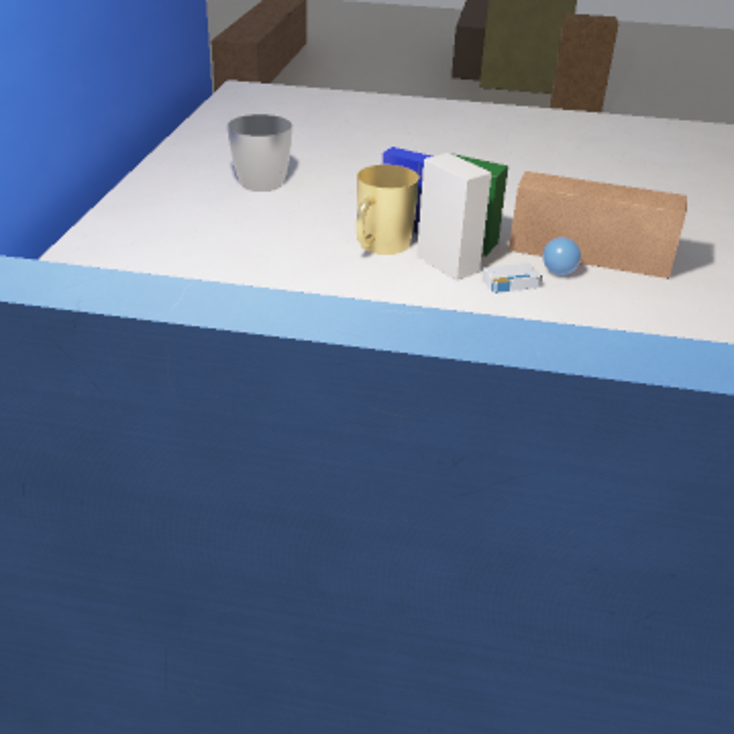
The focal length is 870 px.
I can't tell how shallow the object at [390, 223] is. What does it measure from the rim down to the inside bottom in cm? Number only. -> 7.8
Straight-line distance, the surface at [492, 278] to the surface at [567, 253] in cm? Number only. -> 9.2
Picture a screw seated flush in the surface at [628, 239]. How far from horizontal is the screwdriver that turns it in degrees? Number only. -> 0
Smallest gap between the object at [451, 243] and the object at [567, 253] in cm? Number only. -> 7.2
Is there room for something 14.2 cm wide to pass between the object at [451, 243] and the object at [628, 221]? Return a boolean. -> False
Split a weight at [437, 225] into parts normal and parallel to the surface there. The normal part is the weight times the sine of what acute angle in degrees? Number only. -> 0
